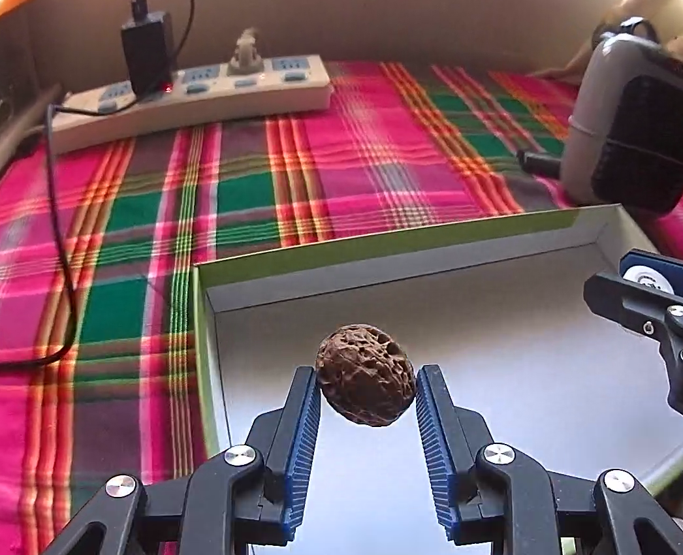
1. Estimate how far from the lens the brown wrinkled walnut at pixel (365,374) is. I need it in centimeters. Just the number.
9.9
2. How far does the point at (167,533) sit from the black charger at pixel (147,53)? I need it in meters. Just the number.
0.328
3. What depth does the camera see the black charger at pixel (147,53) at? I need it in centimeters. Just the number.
26.1
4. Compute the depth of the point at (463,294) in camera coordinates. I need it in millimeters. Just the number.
196
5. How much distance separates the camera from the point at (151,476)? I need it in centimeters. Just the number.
13.5
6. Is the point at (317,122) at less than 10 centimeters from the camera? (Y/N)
N
